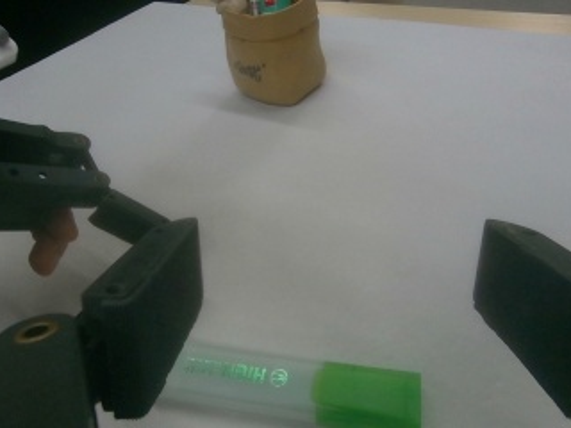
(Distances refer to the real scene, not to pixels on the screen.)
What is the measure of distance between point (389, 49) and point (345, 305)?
286mm

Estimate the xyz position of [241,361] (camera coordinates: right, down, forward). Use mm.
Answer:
(-20, 69, 183)

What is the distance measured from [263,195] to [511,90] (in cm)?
21.1

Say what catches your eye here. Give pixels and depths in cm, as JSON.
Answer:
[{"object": "highlighter", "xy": [300, 382], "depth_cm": 17.0}, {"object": "pot", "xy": [275, 49], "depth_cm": 29.8}]

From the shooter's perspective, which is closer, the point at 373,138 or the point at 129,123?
the point at 373,138

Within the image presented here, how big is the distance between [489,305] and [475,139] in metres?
0.202

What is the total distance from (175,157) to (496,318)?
0.270 m

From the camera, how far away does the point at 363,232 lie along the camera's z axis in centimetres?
22.4

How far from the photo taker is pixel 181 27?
524 millimetres

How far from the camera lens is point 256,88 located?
1.087ft

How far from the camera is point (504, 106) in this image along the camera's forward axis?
0.281m

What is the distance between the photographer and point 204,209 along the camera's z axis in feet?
0.864

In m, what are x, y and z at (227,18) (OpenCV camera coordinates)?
(-0.045, -0.151, 0.301)

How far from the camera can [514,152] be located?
246 millimetres

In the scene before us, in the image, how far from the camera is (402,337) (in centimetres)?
17.6

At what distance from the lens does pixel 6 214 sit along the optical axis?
6.74 inches

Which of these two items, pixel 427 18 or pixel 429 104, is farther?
pixel 427 18

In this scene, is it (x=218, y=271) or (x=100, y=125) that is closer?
(x=218, y=271)
